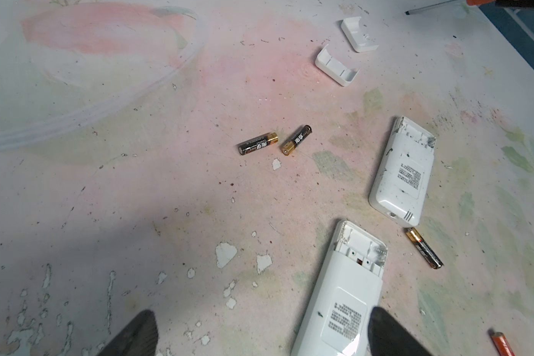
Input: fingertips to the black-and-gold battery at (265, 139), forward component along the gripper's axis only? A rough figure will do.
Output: Approx. 20 cm.
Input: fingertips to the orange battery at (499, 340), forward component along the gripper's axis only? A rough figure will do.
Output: Approx. 9 cm.
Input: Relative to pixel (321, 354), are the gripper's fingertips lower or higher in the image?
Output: In the image, the gripper's fingertips appear higher than pixel (321, 354).
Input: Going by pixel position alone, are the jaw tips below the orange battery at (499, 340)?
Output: No.
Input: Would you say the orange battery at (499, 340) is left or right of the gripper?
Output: Confirmed: right.
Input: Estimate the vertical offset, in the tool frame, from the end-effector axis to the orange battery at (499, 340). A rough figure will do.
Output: The gripper should go 16 cm down.
